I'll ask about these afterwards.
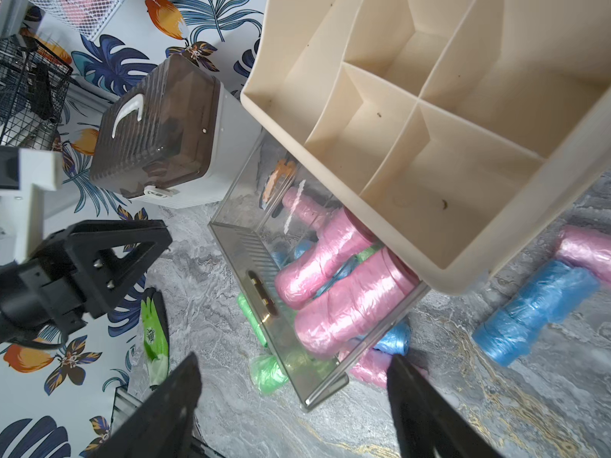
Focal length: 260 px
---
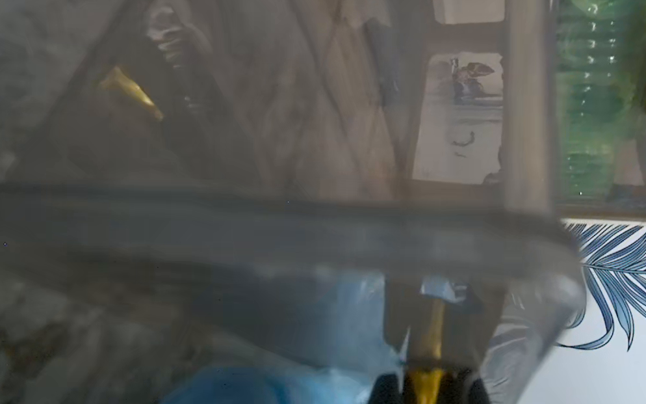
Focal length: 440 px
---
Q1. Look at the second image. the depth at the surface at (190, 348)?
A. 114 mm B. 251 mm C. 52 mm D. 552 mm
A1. A

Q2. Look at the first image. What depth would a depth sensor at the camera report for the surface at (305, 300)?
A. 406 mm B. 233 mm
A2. B

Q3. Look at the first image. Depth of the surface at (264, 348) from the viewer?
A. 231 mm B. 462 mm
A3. B

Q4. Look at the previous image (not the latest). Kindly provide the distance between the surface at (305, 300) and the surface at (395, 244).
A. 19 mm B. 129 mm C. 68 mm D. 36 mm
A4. B

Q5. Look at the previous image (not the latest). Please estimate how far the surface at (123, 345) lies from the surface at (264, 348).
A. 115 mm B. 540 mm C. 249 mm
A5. B

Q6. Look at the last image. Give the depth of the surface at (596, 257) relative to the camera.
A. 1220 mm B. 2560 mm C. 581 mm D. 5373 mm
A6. C

